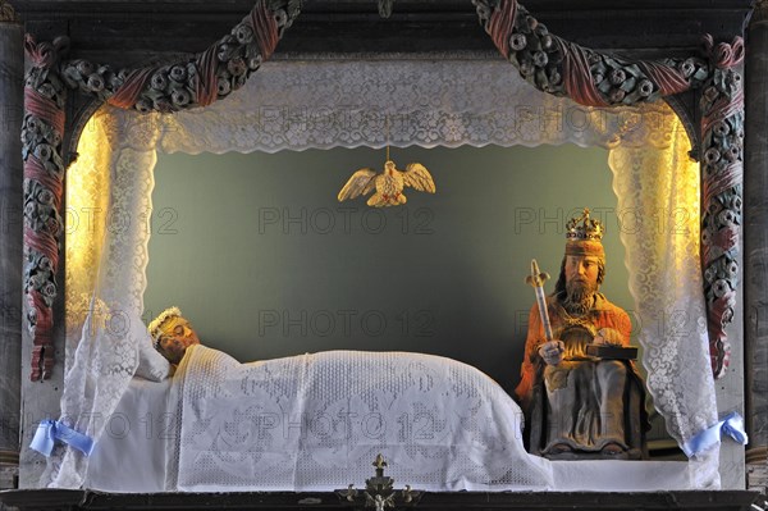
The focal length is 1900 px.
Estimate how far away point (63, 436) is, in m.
8.87
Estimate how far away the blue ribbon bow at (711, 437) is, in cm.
889.8
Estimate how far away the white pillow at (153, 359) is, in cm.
930.5
